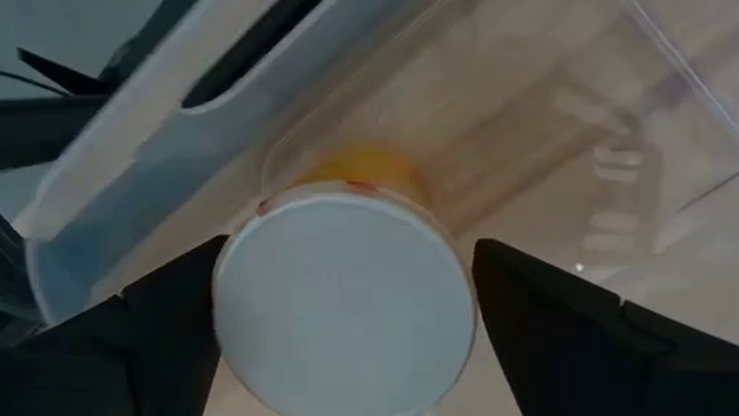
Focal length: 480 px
What's the distance between the gripper's fingertips and the white cap (cm)? Tell me briefly.
=> The gap from the gripper tips to the white cap is around 3.5 centimeters.
